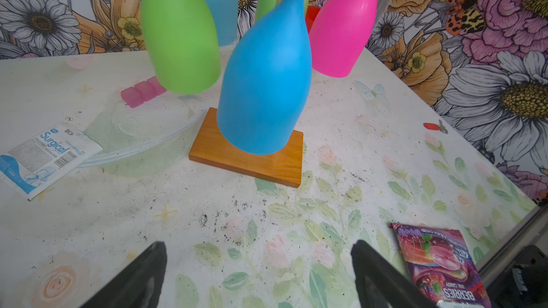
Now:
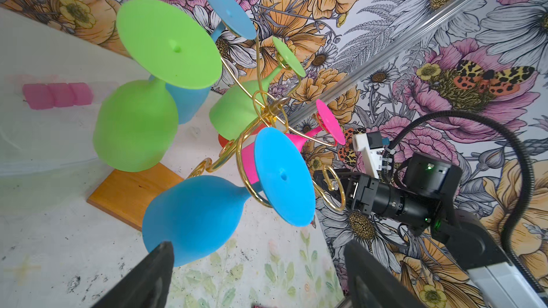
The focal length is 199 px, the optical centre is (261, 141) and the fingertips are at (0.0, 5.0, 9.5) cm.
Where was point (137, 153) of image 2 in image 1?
[191, 58]
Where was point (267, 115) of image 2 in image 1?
out of view
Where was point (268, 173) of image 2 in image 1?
out of view
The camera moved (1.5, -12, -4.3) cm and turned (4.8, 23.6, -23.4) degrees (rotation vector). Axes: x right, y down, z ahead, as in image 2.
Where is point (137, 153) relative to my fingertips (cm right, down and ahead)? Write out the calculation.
Match in image 1: (191, 58)
Lens distortion: small
With the camera's turn undone = (191, 58) rotated by (-4.8, -23.6, 23.4) degrees = (133, 18)
Parallax in y = 18 - 153 = -135 px
Pixels from centre = 18 - 141 = -123 px
Depth = (focal length * move down - pixels from centre * move ahead) / parallax = (199 * (-12) - (-123) * (-4.3)) / (-135) = (-2388 - 528.9) / (-135) = -2916.9 / (-135) = 21.6 cm
Right of the camera = (x - centre x) * depth / focal length = (137 - 261) * 21.6 / 199 = -13.5 cm
Down from the camera = (y - centre y) * depth / focal length = (153 - 141) * 21.6 / 199 = 1.3 cm
Offset = (right, down, depth) - fingertips = (-13.5, 1.3, 21.6) - (0.0, 5.0, 9.5) = (-13.5, -3.7, 12.1) cm
Between the fingers? no
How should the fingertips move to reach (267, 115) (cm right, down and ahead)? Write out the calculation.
Match in image 1: out of view, so can't triangulate
Estimated depth ≈ 23.0 cm
Right of the camera = (x - centre x) * depth / focal length = (267 - 261) * 23.0 / 199 = 0.7 cm
Down from the camera = (y - centre y) * depth / focal length = (115 - 141) * 23.0 / 199 = -3.0 cm
Offset = (right, down, depth) - fingertips = (0.7, -3.0, 23.0) - (0.0, 5.0, 9.5) = (0.7, -8.0, 13.5) cm
Between the fingers? no
